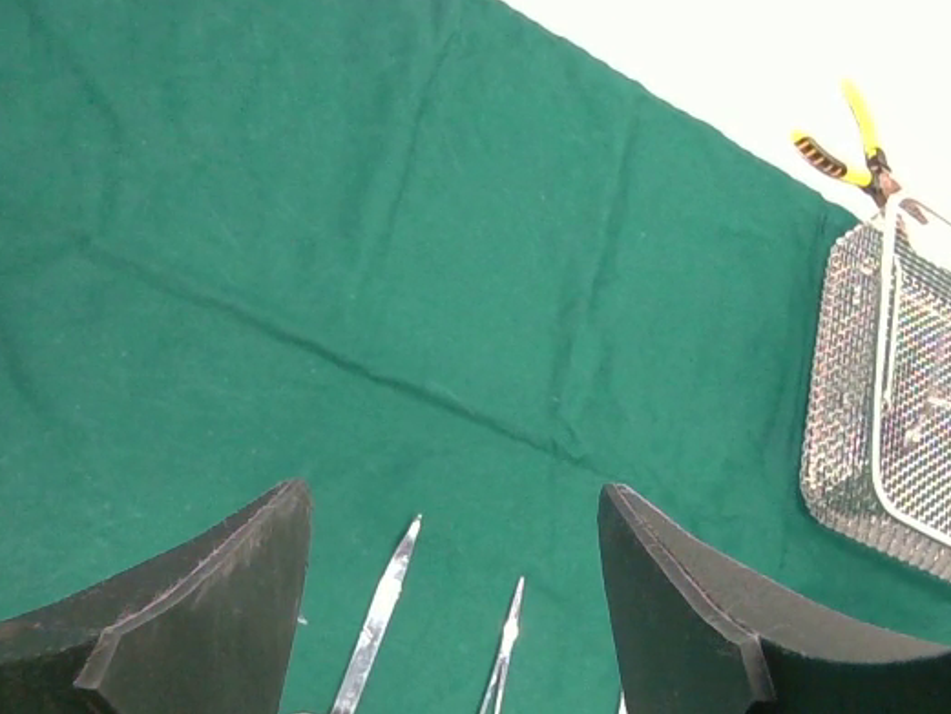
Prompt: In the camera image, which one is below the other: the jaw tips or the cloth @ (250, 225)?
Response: the jaw tips

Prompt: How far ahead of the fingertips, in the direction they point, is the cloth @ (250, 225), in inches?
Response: about 9.6 inches

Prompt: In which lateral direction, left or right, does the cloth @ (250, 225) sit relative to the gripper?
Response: left

